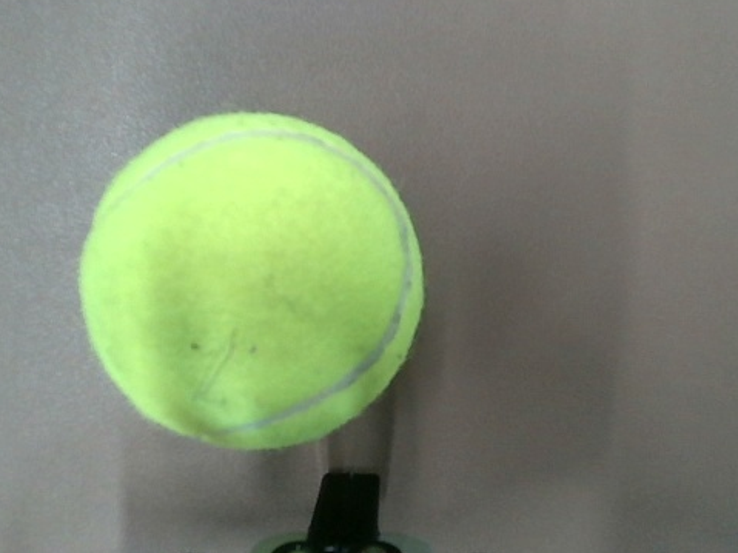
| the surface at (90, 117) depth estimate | 141 millimetres |
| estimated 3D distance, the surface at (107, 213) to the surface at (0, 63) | 64 millimetres |
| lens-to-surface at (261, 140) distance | 104 millimetres |
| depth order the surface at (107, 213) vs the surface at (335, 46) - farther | The surface at (335, 46) |
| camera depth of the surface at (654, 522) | 166 millimetres |
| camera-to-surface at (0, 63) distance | 138 millimetres |
